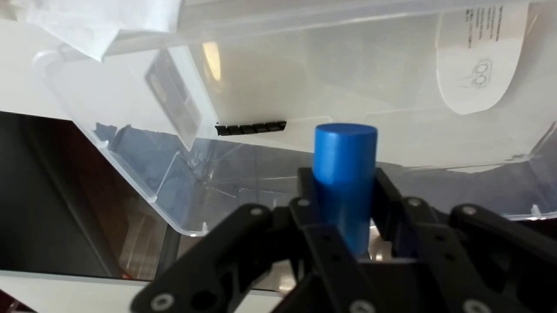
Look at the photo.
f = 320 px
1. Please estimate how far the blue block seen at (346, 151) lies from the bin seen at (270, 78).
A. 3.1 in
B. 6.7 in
B
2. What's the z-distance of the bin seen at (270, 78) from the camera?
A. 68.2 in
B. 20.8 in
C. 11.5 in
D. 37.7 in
C
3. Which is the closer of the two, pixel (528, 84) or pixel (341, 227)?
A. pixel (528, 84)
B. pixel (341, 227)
B
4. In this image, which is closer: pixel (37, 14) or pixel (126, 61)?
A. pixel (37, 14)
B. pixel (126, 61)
A
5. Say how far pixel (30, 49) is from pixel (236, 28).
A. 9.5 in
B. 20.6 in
A
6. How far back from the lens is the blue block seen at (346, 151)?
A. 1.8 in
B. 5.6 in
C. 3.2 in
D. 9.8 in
B
